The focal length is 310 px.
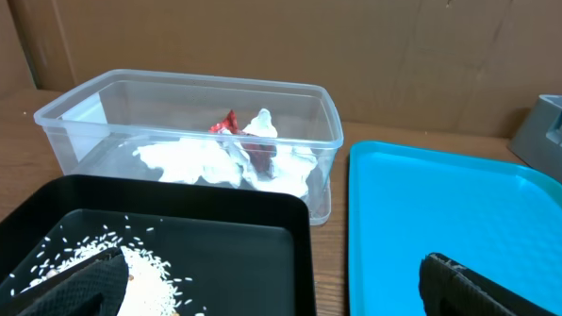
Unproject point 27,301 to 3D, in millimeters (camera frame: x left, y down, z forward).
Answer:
(51, 29, 60)

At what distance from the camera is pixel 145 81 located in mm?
446

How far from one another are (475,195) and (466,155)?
0.313 feet

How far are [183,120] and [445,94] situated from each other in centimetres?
48.3

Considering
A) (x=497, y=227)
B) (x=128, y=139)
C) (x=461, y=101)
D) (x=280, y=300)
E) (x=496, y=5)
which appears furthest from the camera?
(x=461, y=101)

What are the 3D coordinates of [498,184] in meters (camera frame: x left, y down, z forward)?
(-0.326, 0.040, 0.461)

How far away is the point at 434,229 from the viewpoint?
36.2 centimetres

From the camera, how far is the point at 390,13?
519 mm

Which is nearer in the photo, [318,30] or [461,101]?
[318,30]

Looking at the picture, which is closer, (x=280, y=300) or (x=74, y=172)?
(x=280, y=300)

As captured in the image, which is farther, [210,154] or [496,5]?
[496,5]

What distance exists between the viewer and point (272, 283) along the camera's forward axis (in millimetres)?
279

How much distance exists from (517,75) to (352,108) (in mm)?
298

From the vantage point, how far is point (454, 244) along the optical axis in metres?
0.344

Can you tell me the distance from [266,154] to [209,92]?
19.9 cm

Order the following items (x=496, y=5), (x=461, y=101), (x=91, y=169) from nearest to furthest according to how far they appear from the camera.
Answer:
1. (x=91, y=169)
2. (x=496, y=5)
3. (x=461, y=101)

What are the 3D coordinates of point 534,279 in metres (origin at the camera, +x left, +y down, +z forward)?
(-0.255, 0.123, 0.311)

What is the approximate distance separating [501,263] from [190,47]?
0.582m

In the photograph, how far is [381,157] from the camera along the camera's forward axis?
501mm

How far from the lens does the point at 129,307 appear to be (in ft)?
0.797

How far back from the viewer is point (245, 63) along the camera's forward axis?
1.928ft

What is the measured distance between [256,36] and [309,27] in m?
0.099

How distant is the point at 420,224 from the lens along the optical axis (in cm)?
36.7
